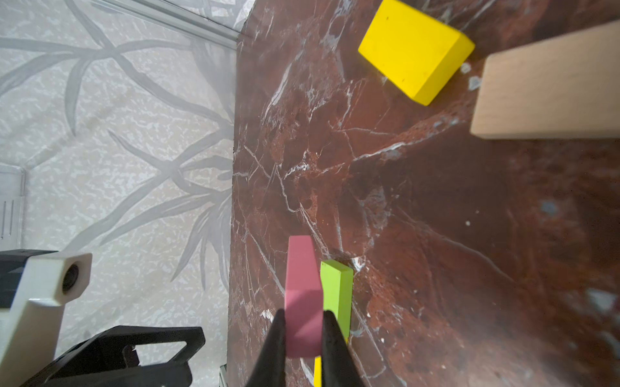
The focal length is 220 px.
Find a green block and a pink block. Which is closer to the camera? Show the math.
Green block: pixel (336, 274), depth: about 16.2 cm
Pink block: pixel (304, 291), depth: about 8.4 cm
Comparison: 8.4 < 16.2
Closer to the camera: pink block
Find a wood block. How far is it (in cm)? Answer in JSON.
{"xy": [550, 89], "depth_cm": 7.3}
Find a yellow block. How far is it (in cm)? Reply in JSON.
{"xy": [416, 49], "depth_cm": 11.2}
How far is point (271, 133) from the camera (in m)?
0.31
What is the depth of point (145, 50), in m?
0.44
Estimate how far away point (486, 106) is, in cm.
8.7
